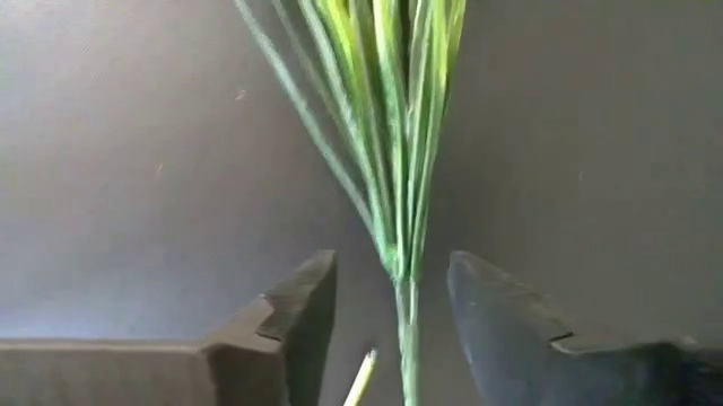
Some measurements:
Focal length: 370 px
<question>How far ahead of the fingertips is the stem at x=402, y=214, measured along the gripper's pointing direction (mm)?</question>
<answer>20 millimetres</answer>
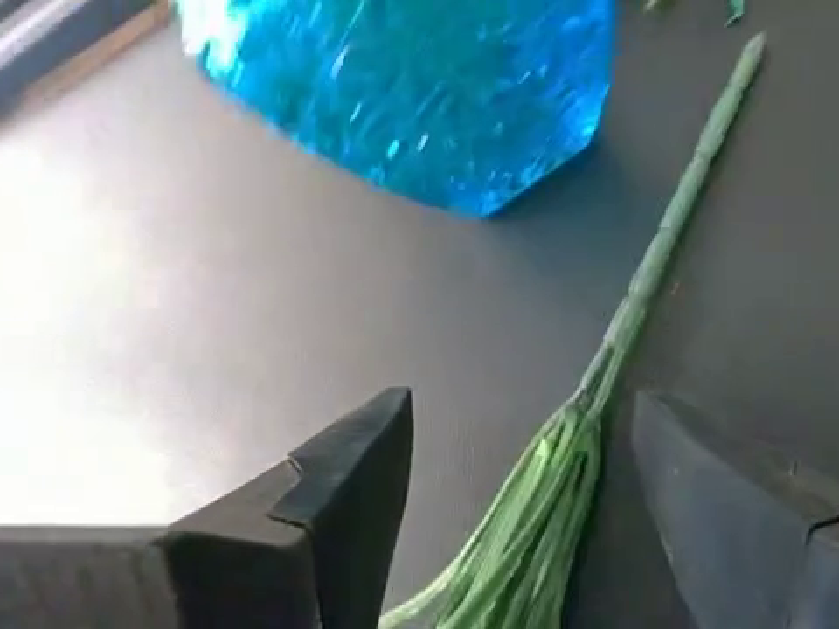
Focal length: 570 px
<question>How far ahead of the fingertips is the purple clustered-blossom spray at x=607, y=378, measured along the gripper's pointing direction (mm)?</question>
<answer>33 millimetres</answer>
